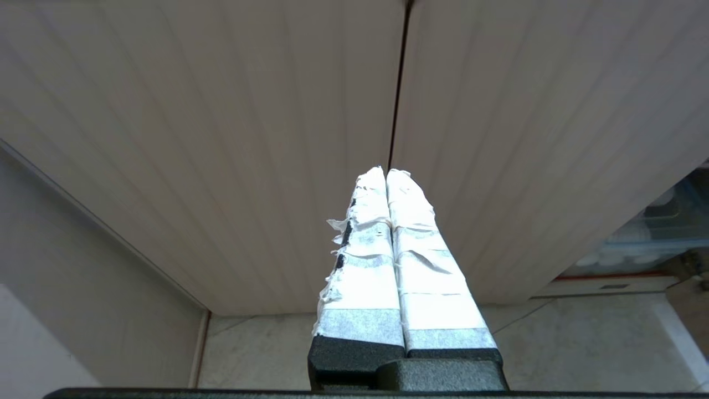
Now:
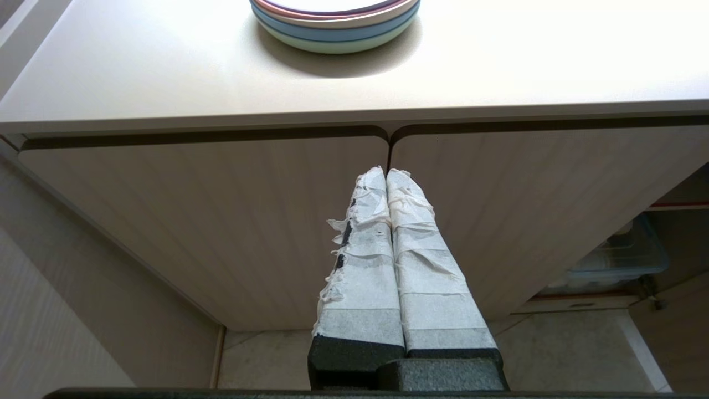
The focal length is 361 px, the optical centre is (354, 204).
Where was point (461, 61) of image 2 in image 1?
out of view
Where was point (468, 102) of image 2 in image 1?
out of view
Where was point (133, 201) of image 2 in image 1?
[53, 110]
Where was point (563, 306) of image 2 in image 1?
[591, 289]
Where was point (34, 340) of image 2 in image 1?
out of view
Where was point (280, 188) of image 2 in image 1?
[250, 87]
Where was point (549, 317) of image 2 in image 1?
[574, 301]
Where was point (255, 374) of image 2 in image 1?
[242, 364]
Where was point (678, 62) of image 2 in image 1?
out of view
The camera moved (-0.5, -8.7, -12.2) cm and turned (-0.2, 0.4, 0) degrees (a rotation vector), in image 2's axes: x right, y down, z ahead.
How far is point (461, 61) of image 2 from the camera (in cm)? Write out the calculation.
In image 1: out of view, so can't triangulate
Estimated depth ≈ 38.9 cm
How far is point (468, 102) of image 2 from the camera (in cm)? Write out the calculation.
In image 1: out of view, so can't triangulate
Estimated depth ≈ 35.2 cm
